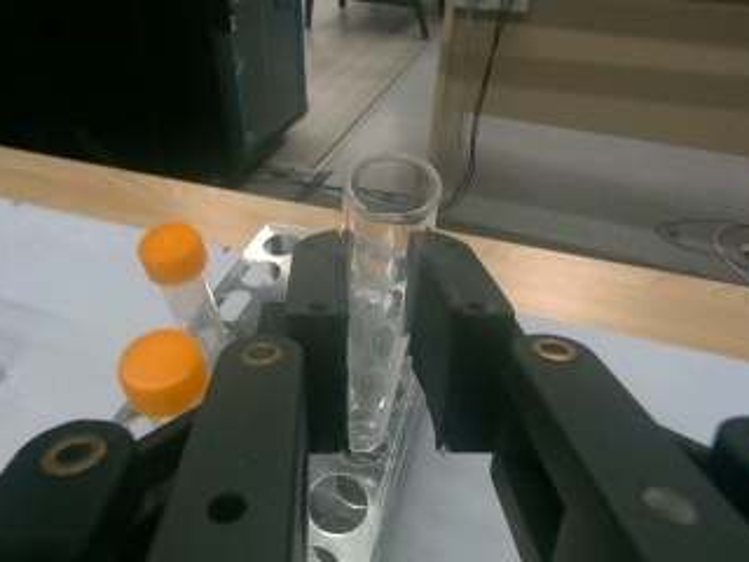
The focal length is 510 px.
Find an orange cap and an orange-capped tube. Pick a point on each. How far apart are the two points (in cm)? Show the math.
Orange cap: at (160, 366), depth ≈ 12.7 cm
Orange-capped tube: at (172, 247), depth ≈ 16.6 cm
Gap across the image ≈ 3.4 cm
Depth gap = 16.6 − 12.7 = 3.9 cm
Total distance = √(gap across the image² + depth gap²) = √(3.4² + 3.9²) = 5.2 cm
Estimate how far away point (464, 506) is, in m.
0.231
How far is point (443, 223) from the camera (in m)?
1.604
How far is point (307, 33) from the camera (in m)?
3.156
